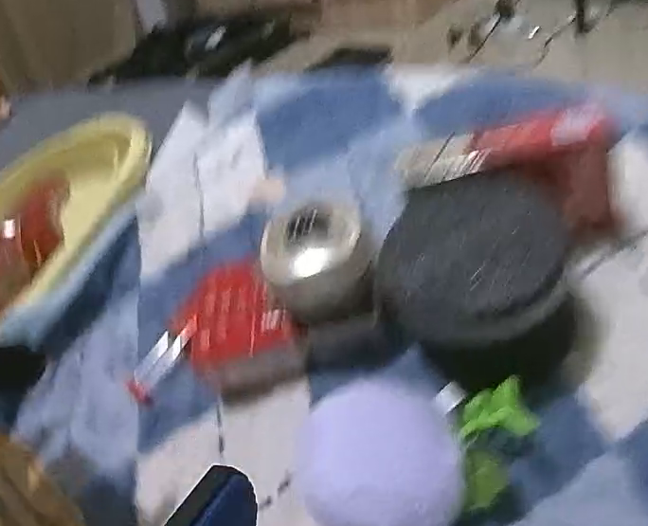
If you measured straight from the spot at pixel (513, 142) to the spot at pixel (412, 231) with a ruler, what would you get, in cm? Best guess: 7.4 cm.
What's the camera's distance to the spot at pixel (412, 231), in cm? About 28.1 cm.
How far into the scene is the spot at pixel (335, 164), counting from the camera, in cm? About 43.3 cm from the camera.
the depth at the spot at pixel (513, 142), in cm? Somewhere near 29.2 cm.
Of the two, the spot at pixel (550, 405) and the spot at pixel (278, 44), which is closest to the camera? Going with the spot at pixel (550, 405).
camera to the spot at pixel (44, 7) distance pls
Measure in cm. Roughly 190.5 cm from the viewpoint.
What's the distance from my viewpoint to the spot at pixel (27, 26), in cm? I'd say 187.1 cm.
